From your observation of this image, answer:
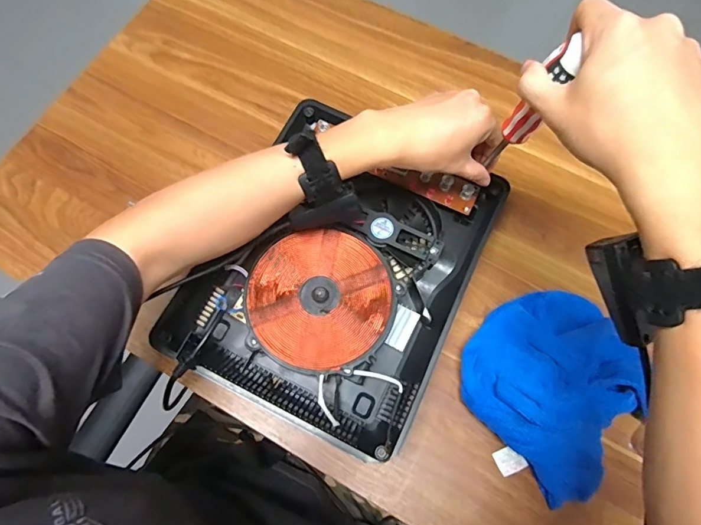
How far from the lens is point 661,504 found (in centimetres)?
24.2

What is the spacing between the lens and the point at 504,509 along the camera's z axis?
0.451 meters

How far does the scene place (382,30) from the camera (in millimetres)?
654

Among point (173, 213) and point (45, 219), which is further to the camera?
point (45, 219)

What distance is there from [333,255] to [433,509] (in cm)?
28.2

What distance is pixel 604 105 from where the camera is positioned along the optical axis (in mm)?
254

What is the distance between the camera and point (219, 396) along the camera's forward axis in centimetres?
48.1

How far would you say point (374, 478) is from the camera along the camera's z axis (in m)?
0.457

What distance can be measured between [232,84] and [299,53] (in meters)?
0.107

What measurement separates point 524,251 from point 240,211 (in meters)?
0.353

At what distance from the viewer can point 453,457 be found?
1.526 ft

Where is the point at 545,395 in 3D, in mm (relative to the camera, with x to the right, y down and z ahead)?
(187, 128, 426)

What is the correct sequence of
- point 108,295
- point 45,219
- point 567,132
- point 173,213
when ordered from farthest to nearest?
1. point 45,219
2. point 173,213
3. point 108,295
4. point 567,132

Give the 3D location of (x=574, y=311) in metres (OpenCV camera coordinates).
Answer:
(0.245, 0.053, 0.486)

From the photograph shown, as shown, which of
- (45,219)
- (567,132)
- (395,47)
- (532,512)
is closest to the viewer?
(567,132)

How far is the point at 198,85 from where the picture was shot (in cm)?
61.6

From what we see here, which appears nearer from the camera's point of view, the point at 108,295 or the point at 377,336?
the point at 108,295

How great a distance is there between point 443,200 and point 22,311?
1.326 ft

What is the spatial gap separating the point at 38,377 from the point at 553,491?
43.9 cm

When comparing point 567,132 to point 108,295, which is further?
point 108,295

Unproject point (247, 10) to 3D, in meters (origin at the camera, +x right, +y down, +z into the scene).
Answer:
(-0.156, -0.380, 0.660)

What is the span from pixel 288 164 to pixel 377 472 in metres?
0.325

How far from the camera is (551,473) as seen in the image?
41.0 cm
